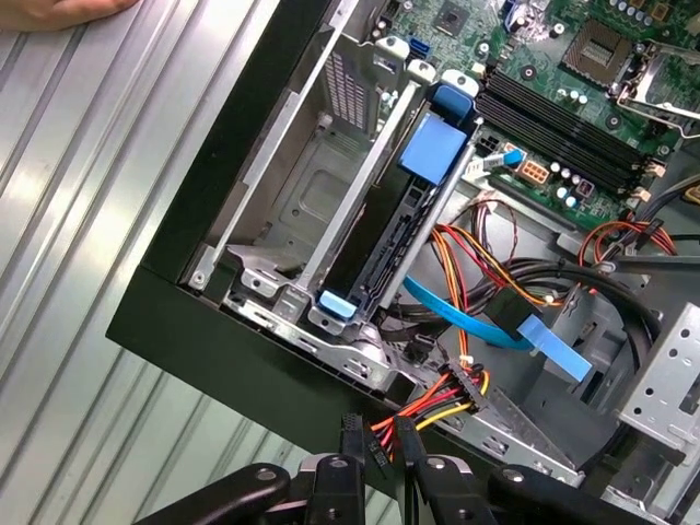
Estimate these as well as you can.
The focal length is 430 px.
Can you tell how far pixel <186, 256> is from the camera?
18.3 cm
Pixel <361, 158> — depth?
34.6 cm
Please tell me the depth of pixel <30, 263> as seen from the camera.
36.0 cm
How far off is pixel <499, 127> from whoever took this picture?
32.6 cm
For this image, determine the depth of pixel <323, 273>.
20.4 cm
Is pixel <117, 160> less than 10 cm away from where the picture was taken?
nope
